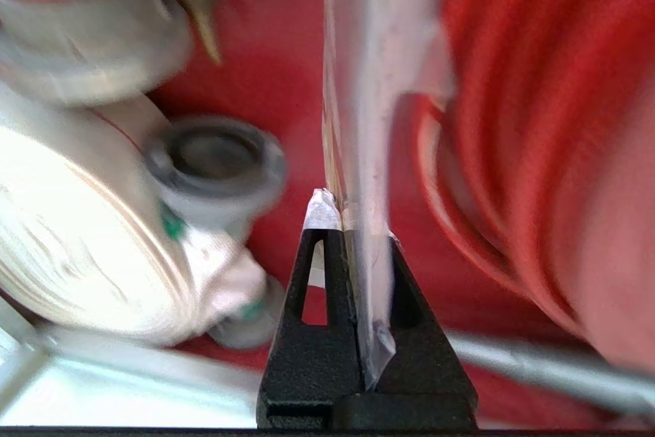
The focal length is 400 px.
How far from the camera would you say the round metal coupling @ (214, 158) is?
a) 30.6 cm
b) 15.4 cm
a)
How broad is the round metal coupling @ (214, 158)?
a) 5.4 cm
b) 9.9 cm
b)
